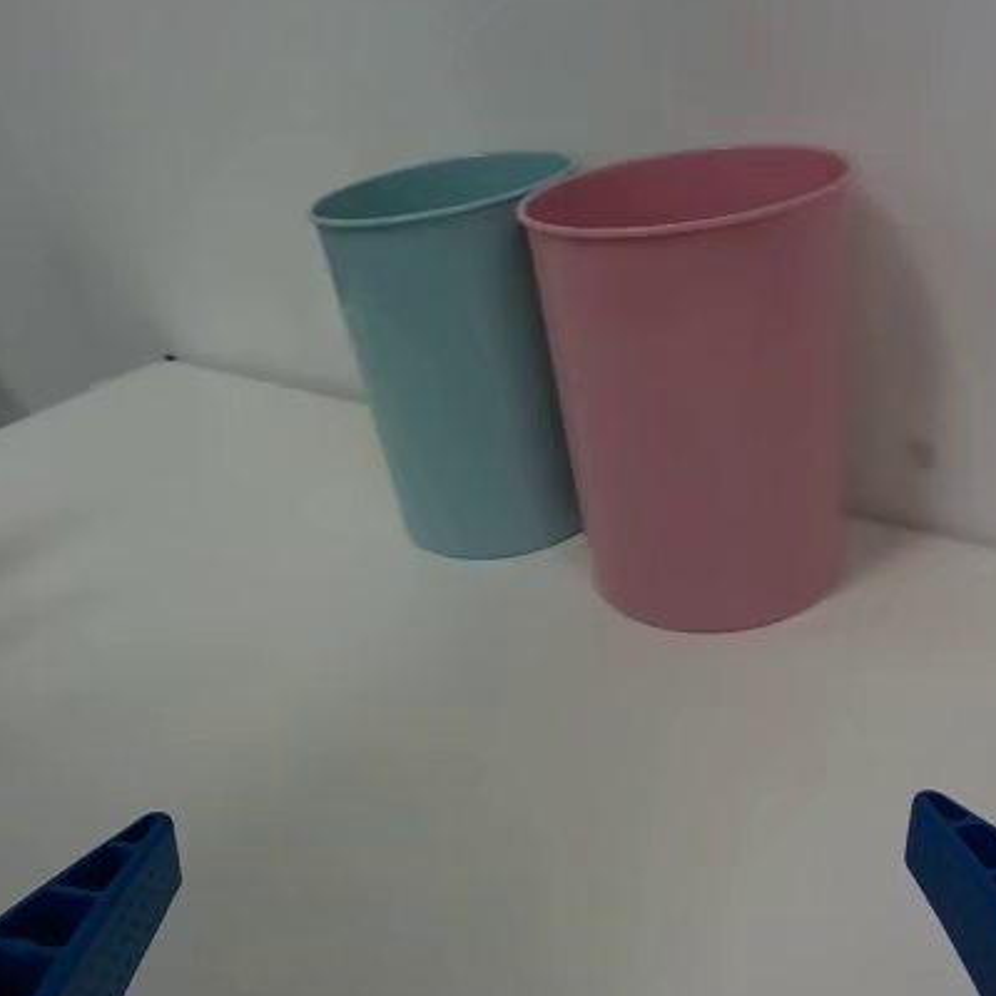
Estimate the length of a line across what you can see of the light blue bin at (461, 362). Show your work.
Actual size ≈ 26.2 cm
Edge pixels: (441, 159), (449, 557)
Size in pixels = √((449 − 441)² + (557 − 159)²) = 398 px
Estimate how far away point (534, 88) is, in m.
0.61
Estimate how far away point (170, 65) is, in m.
0.85
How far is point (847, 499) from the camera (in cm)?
60.6
